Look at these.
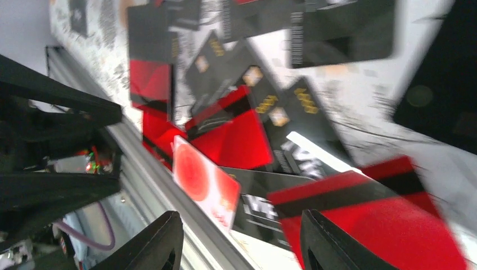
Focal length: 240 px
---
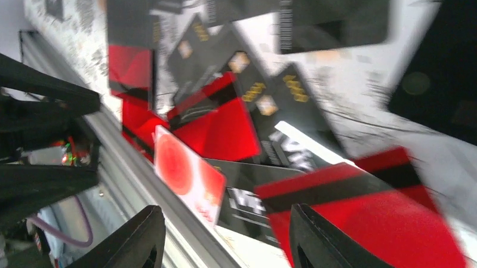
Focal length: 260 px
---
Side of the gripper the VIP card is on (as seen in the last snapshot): right
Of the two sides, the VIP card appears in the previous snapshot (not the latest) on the right.
